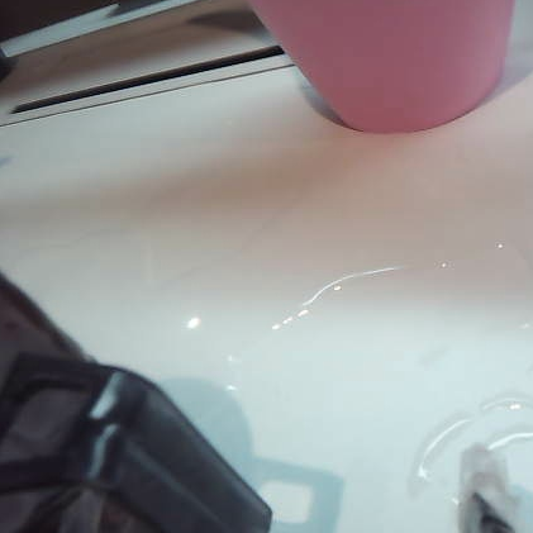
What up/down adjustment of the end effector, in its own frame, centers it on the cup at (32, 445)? up: 12 mm
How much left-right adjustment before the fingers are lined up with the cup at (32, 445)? left: 38 mm
